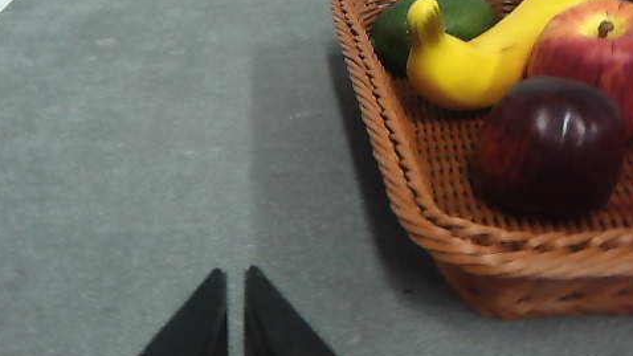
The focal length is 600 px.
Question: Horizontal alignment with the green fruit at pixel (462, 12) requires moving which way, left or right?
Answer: Right.

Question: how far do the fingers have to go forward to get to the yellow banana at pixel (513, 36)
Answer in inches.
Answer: About 9.9 inches, forward only.

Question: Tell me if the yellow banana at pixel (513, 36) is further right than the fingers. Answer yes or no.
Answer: Yes.

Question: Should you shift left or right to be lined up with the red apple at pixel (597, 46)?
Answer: Going by the photo, right.

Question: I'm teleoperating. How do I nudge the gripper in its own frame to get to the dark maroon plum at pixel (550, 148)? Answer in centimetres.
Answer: You'd move 13.5 centimetres to the right, 2.4 centimetres down and 13.9 centimetres forward.

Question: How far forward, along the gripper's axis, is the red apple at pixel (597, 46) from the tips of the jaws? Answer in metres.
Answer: Estimated 0.192 metres.

